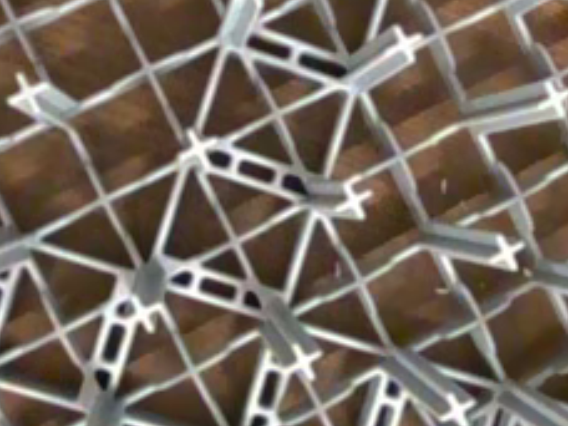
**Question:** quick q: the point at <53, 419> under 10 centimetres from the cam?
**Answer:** No.

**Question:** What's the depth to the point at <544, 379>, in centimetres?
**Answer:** The point at <544, 379> sits about 34.8 centimetres away.

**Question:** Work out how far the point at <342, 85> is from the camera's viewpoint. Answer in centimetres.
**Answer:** Approximately 33.1 centimetres.

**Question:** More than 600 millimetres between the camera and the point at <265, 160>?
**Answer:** No.

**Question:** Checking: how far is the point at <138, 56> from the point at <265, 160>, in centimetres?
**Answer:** ~6.6 centimetres

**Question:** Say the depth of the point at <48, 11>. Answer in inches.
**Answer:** Looks like 12.6 inches.

